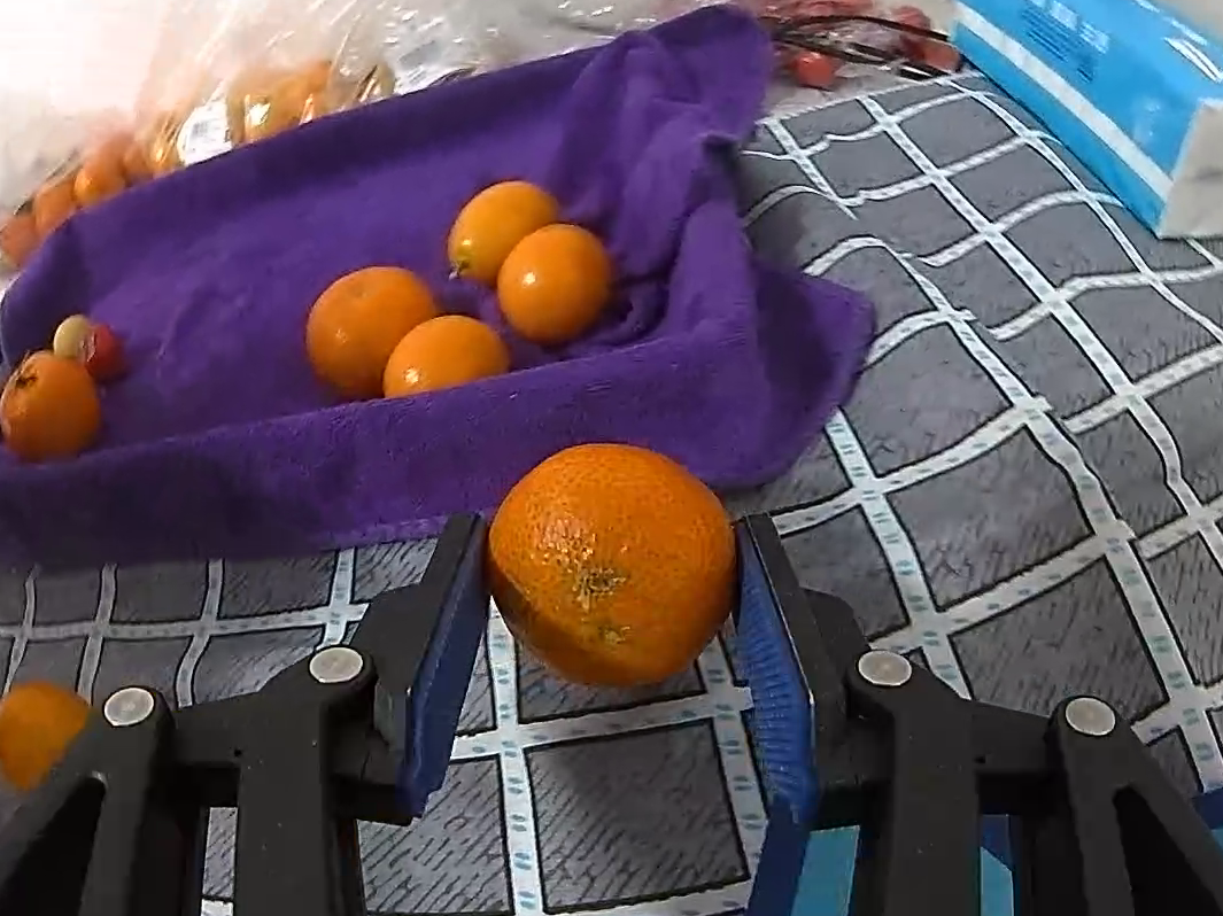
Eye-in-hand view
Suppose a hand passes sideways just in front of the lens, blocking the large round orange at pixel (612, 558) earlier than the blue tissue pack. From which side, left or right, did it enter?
left
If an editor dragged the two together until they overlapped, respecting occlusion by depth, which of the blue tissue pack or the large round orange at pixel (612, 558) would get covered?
the blue tissue pack
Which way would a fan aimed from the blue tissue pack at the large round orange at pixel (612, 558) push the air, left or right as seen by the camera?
left
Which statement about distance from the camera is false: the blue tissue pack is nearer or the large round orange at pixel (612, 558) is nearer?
the blue tissue pack is nearer
